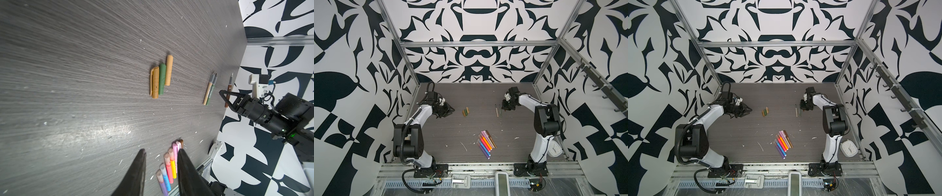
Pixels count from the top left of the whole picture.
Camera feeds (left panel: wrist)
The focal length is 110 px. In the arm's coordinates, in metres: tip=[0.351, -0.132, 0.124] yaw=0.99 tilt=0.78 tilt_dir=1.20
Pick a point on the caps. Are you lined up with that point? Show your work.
Caps: pixel (162, 78)
Going straight down, the gripper lands at: (109, 111)
Offset right in the picture ≈ 0.102 m
Offset up in the picture ≈ 0.036 m
Picture right, in the arm's axes = (cos(yaw), sin(yaw)) = (cos(0.99), sin(0.99)) = (0.549, 0.836)
Picture up, in the arm's axes = (-sin(yaw), cos(yaw)) = (-0.836, 0.549)
Move = offset right × picture right + offset up × picture up = 0.102 × (0.549, 0.836) + 0.036 × (-0.836, 0.549) = (0.026, 0.105) m
Goal = tip + move = (0.351, -0.132) + (0.026, 0.105) = (0.377, -0.027) m
Length of the move = √(0.026² + 0.105²) = 0.108 m
Lined up (within 0.02 m)? 0.108 ≥ 0.02, so no
